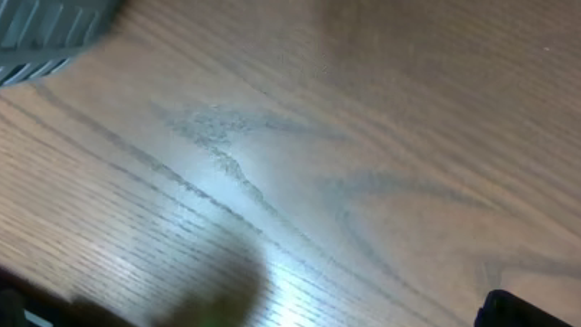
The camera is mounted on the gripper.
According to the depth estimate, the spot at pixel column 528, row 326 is 3.2 inches from the camera.
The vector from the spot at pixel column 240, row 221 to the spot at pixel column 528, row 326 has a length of 9.9 inches.
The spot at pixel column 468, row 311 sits 12.9 inches from the camera.
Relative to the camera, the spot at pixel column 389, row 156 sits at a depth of 12.2 inches.
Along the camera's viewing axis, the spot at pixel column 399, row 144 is 12.1 inches out.
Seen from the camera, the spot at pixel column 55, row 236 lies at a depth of 12.9 inches.
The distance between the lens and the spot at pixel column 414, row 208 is 12.4 inches.
